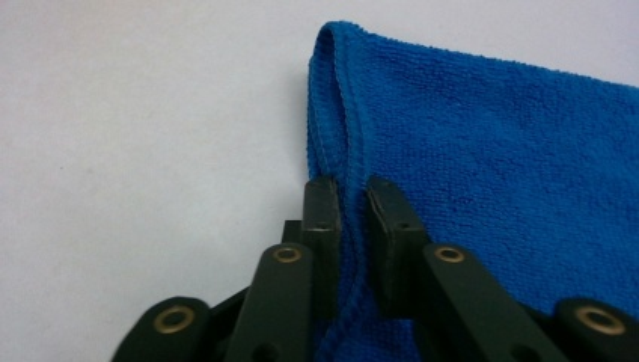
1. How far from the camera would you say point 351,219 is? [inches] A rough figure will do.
around 3 inches
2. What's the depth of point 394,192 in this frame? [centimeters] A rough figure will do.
around 9 centimeters
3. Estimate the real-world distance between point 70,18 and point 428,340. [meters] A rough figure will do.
around 0.17 meters
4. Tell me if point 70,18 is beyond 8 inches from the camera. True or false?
false
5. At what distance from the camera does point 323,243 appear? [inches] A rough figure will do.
around 3 inches
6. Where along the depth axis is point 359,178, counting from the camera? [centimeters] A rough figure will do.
around 9 centimeters
